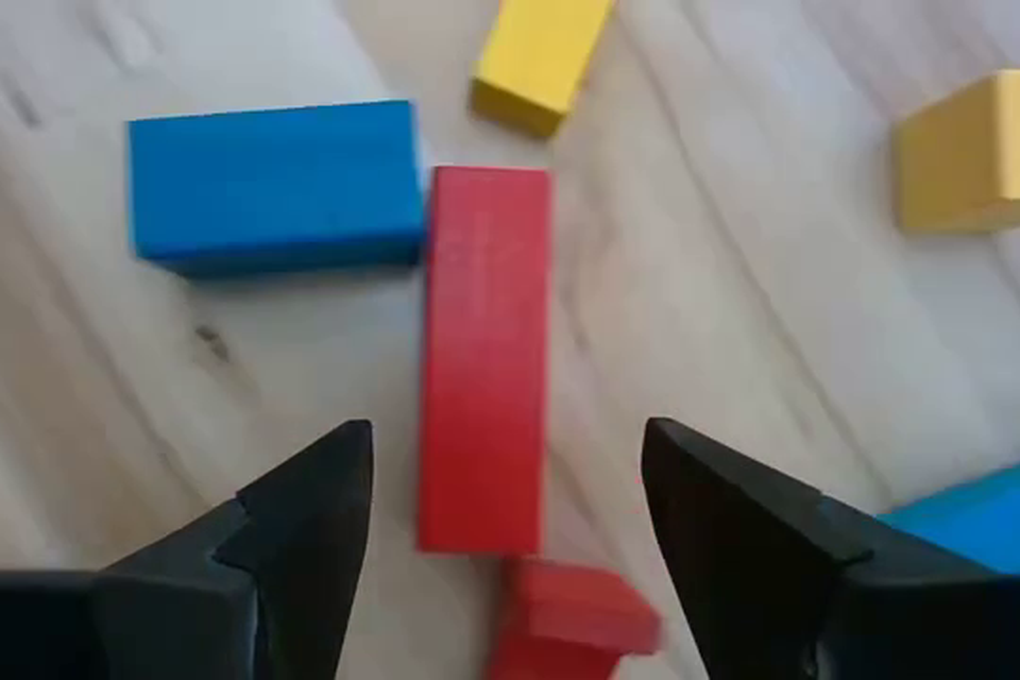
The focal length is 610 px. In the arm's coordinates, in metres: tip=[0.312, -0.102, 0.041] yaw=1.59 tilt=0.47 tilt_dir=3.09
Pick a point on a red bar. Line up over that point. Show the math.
Red bar: at (484, 350)
Going straight down, the gripper lands at: (488, 441)
Gap right in the image ~ -0.001 m
Gap up in the image ~ 0.021 m
Image right, in the arm's axes = (cos(yaw), sin(yaw)) = (cos(1.59), sin(1.59)) = (-0.019, 1.000)
Image up, in the arm's axes = (-sin(yaw), cos(yaw)) = (-1.000, -0.019)
Move = gap right * image right + gap up * image up = -0.001 * (-0.019, 1.000) + 0.021 * (-1.000, -0.019) = (-0.021, -0.001) m
Goal = tip + move = (0.312, -0.102) + (-0.021, -0.001) = (0.291, -0.103) m
Distance to move = sqrt((-0.021)**2 + (-0.001)**2) = 0.021 m
Lined up to begin with (within 0.02 m)? 0.021 >= 0.02, so no
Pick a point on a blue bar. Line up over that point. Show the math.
Blue bar: at (274, 184)
Going straight down, the gripper lands at: (488, 441)
Gap right in the image ~ -0.046 m
Gap up in the image ~ 0.054 m
Image right, in the arm's axes = (cos(yaw), sin(yaw)) = (cos(1.59), sin(1.59)) = (-0.019, 1.000)
Image up, in the arm's axes = (-sin(yaw), cos(yaw)) = (-1.000, -0.019)
Move = gap right * image right + gap up * image up = -0.046 * (-0.019, 1.000) + 0.054 * (-1.000, -0.019) = (-0.053, -0.047) m
Goal = tip + move = (0.312, -0.102) + (-0.053, -0.047) = (0.259, -0.149) m
Distance to move = sqrt((-0.053)**2 + (-0.047)**2) = 0.071 m
Lined up to begin with (within 0.02 m)? 0.071 >= 0.02, so no
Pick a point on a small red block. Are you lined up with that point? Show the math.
Small red block: at (577, 614)
Going straight down, the gripper lands at: (488, 441)
Gap right in the image ~ 0.017 m
Gap up in the image ~ -0.035 m
Image right, in the arm's axes = (cos(yaw), sin(yaw)) = (cos(1.59), sin(1.59)) = (-0.019, 1.000)
Image up, in the arm's axes = (-sin(yaw), cos(yaw)) = (-1.000, -0.019)
Move = gap right * image right + gap up * image up = 0.017 * (-0.019, 1.000) + (-0.035) * (-1.000, -0.019) = (0.035, 0.018) m
Goal = tip + move = (0.312, -0.102) + (0.035, 0.018) = (0.347, -0.084) m
Distance to move = sqrt(0.035**2 + 0.018**2) = 0.039 m
Lined up (within 0.02 m)? 0.039 >= 0.02, so no
